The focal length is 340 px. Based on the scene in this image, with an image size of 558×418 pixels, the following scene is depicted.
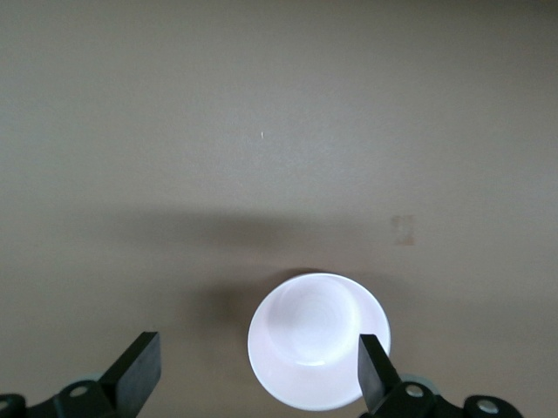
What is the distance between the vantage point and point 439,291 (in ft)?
1.064

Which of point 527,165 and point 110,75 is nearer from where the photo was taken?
point 110,75

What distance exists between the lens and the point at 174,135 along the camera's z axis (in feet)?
0.992

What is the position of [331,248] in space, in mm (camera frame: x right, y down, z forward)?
(47, 34, 317)

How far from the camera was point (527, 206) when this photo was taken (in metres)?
0.321

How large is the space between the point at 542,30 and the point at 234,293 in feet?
1.226

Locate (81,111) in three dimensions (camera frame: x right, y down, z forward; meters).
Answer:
(-0.177, -0.090, 0.297)

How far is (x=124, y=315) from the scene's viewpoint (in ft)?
1.028

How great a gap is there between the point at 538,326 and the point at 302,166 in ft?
0.926

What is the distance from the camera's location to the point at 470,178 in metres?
0.317

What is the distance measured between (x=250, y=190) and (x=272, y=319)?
0.123m

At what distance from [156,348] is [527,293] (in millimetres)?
347

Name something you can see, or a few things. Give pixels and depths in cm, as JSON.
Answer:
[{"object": "pink bowl", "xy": [318, 340], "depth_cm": 32.3}]

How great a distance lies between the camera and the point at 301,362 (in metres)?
0.324

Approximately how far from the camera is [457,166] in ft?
1.035

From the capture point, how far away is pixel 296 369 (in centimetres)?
31.8
